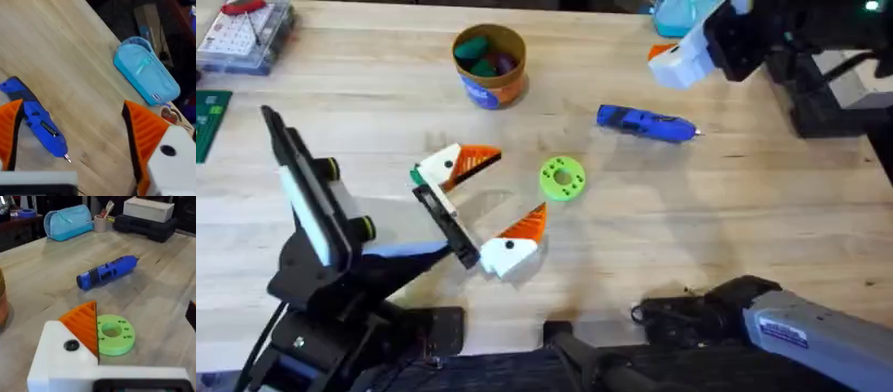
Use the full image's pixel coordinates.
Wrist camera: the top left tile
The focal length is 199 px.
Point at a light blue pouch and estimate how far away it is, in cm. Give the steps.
Pixel: (146, 71)
Edge pixels: (123, 40), (165, 103)
Apparent size = sqrt((165 - 123)^2 + (103 - 40)^2) = 76 px
Physical size ≈ 23.9 cm
Distance from the camera = focal length * physical size / apparent size = 199 * 23.9 / 76 = 62.6 cm
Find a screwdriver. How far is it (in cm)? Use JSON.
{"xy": [36, 122], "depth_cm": 41.8}
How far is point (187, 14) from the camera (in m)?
1.063
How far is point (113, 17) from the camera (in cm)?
200.1
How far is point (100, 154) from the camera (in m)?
0.542
